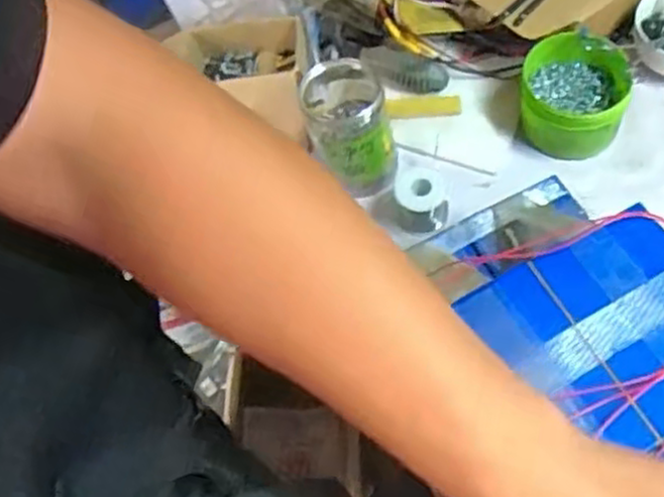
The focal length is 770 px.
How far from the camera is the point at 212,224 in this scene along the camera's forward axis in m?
0.317

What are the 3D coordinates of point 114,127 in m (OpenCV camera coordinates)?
(-0.078, -0.046, 0.302)

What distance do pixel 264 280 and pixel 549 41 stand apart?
598 millimetres

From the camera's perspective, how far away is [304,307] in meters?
0.327

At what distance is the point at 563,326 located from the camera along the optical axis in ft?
1.610

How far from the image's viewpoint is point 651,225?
0.516 metres

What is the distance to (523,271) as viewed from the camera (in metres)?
0.514

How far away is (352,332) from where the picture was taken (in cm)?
33.1

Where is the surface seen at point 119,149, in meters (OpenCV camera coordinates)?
(-0.077, -0.038, 0.305)

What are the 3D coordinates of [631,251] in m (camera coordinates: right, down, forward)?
(0.209, 0.002, 0.510)

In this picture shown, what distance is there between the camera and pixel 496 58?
0.883m

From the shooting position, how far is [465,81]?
2.871 feet

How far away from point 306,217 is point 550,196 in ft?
1.195

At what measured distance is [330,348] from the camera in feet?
1.082
